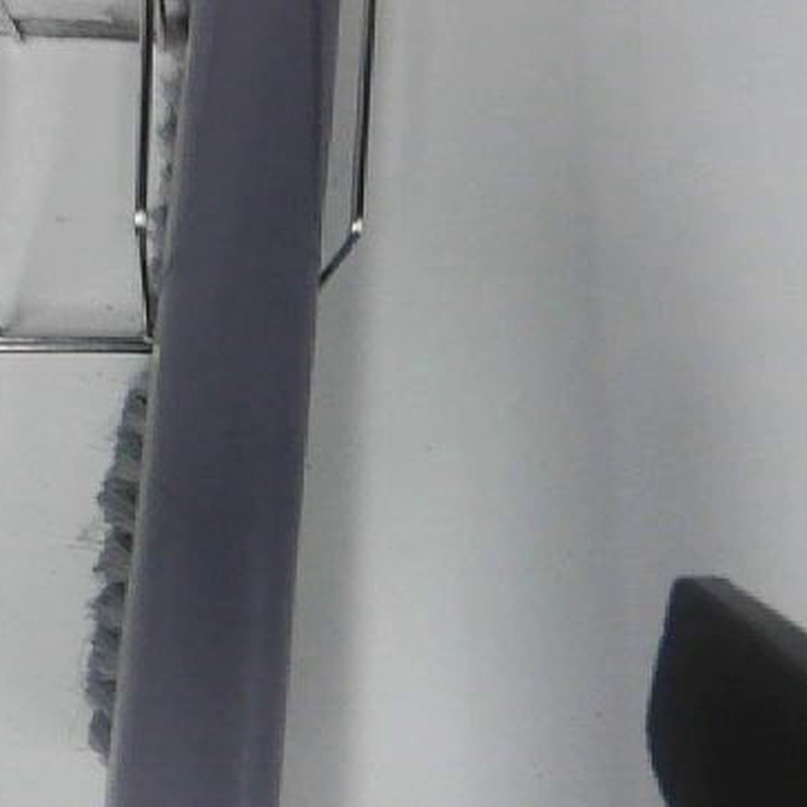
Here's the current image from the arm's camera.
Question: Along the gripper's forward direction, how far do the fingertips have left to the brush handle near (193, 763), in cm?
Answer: 5.0

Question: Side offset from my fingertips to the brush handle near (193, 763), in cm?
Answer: 1.5 left

